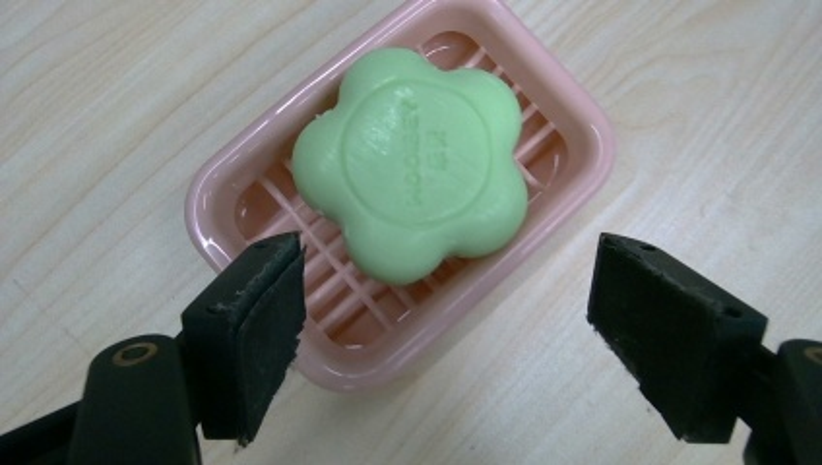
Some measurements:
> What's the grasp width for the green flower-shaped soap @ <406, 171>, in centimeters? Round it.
6 cm.
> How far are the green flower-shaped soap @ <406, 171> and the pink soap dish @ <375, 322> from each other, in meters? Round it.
0.06 m.
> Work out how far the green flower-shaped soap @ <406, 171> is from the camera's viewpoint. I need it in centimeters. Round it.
11 cm.
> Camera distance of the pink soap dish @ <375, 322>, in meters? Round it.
0.14 m.
